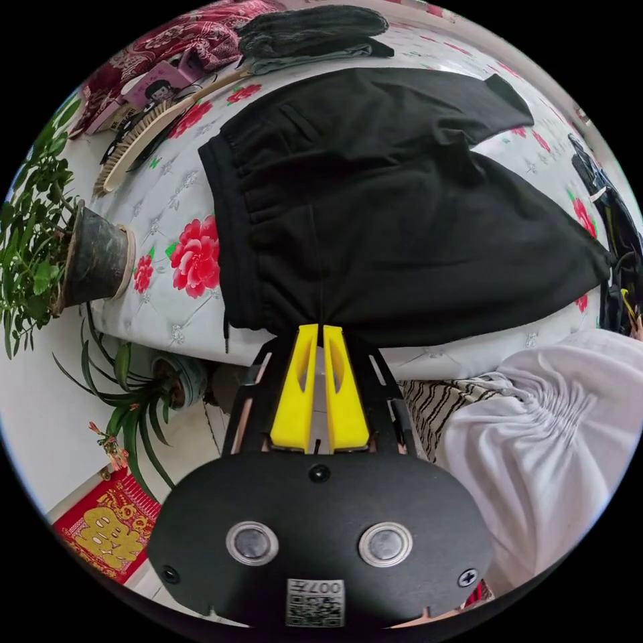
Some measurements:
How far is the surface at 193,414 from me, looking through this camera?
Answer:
about 133.5 cm
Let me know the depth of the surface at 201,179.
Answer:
about 22.9 cm
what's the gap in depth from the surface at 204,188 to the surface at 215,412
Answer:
about 121.9 cm
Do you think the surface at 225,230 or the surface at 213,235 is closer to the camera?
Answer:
the surface at 225,230
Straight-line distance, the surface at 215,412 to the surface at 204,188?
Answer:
about 176.2 cm
